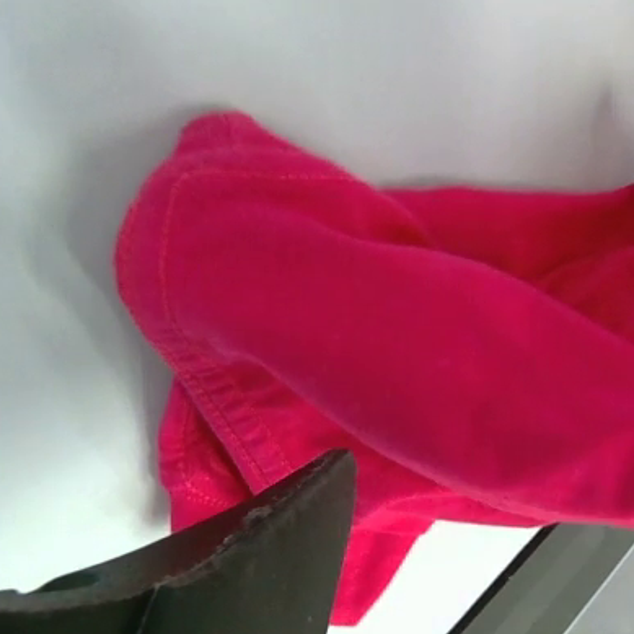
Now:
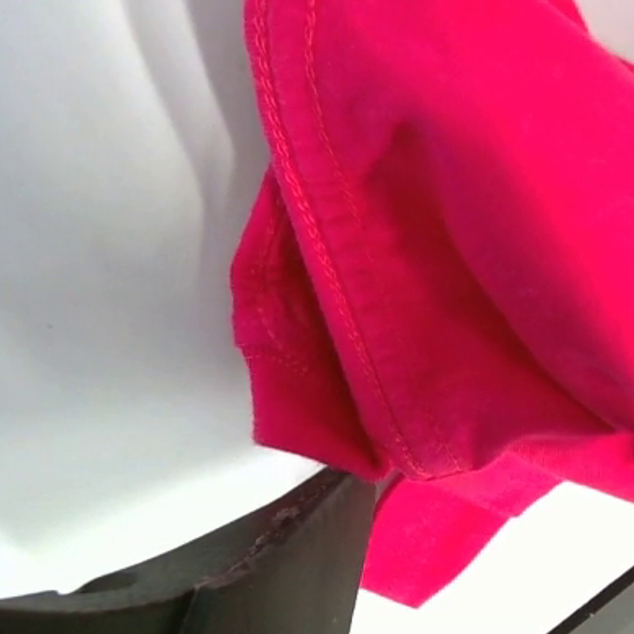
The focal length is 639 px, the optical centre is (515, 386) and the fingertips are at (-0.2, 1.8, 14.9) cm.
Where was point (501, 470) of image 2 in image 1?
[384, 517]
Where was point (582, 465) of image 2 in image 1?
[443, 510]
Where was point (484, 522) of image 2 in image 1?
[397, 544]
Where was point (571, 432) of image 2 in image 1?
[425, 494]
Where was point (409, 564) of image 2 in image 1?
[342, 594]
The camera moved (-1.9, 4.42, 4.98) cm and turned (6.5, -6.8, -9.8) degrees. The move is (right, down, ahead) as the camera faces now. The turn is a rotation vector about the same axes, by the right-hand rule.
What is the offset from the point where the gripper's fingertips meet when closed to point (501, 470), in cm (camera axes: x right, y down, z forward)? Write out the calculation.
Match in image 1: (384, 517)
Lens distortion: small
Without the rotation = (384, 517) rotated by (-6.5, 6.8, 9.8) degrees = (432, 573)
Disparity in y = 573 - 470 = 103 px
Pixels from centre = 573 - 386 = 187 px
Depth = (focal length × move down - pixels from centre × move ahead) / disparity = (639 × 4.42 - 187 × 4.98) / 103 = (2824.38 - 931.26) / 103 = 1893.12 / 103 = 18.4 cm
Right of the camera = (x - centre x) × depth / focal length = (501 - 515) × 18.4 / 639 = -0.4 cm
Down from the camera = (y - centre y) × depth / focal length = (470 - 386) × 18.4 / 639 = 2.4 cm
Offset = (right, down, depth) - fingertips = (-0.4, 2.4, 18.4) - (-0.2, 1.8, 14.9) = (-0.2, 0.6, 3.5) cm
Would the fingertips close on that exact spot? no
